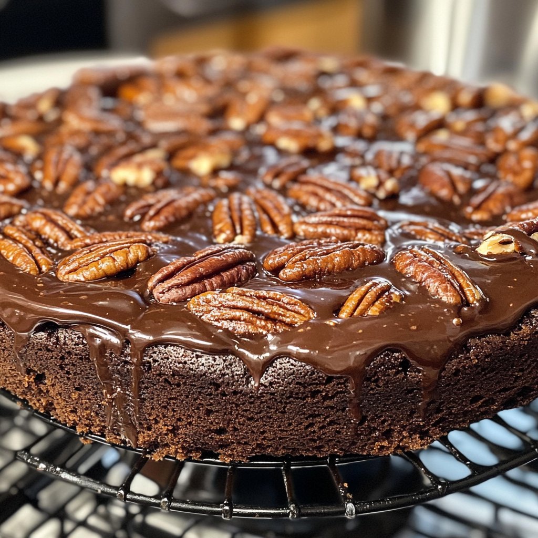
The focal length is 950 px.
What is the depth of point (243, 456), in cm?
25.6
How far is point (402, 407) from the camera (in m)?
0.249
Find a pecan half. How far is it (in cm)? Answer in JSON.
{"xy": [250, 310], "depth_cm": 23.9}
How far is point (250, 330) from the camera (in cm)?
23.6
